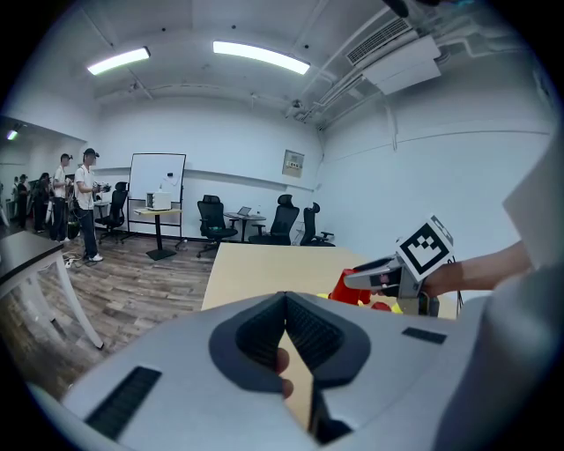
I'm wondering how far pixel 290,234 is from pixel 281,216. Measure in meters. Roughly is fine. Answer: approx. 1.02m
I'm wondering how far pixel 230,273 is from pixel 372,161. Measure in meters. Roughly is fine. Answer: approx. 2.28m
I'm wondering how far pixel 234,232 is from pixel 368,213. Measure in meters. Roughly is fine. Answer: approx. 2.10m
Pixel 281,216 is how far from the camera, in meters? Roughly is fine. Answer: approx. 2.18m
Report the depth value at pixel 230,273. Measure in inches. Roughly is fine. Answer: approx. 18in
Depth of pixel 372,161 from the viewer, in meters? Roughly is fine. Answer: approx. 1.66m
